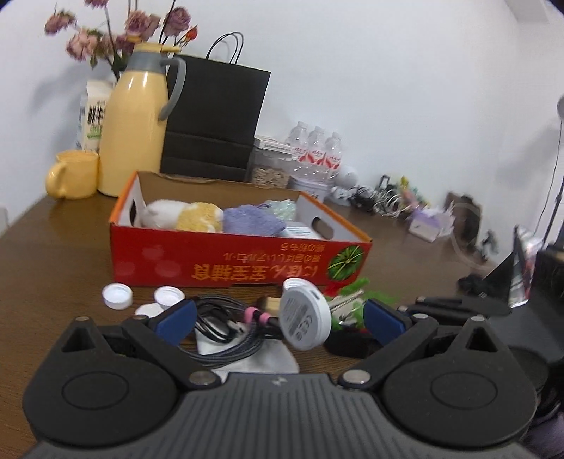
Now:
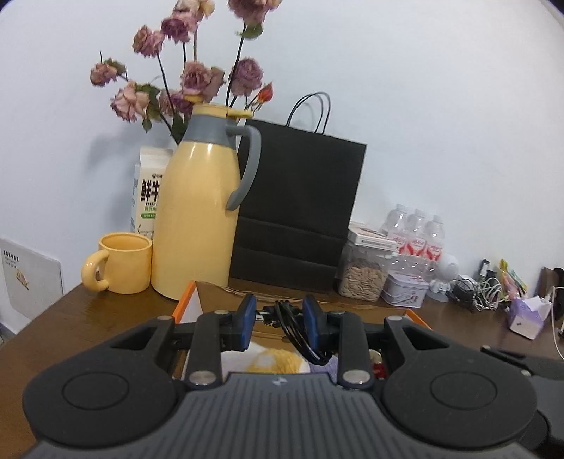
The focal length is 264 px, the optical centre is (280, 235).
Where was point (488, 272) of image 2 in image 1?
[388, 185]
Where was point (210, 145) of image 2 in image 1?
[146, 73]
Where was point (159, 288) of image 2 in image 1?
[104, 190]
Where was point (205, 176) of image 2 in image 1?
[143, 96]
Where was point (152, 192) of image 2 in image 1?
[96, 117]
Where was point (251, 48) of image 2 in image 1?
out of view
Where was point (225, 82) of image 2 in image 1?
[159, 26]
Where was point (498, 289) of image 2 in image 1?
[397, 199]
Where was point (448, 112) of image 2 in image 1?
[352, 50]
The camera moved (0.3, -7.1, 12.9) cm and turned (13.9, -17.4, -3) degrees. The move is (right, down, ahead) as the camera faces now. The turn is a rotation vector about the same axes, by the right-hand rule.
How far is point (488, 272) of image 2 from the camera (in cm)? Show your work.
In image 1: (388, 185)
Lens distortion: too large to triangulate
Depth by eye ~ 65.1 cm
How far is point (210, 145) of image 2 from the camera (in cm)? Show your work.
In image 1: (146, 73)
Lens distortion: too large to triangulate
Depth by eye ~ 36.3 cm
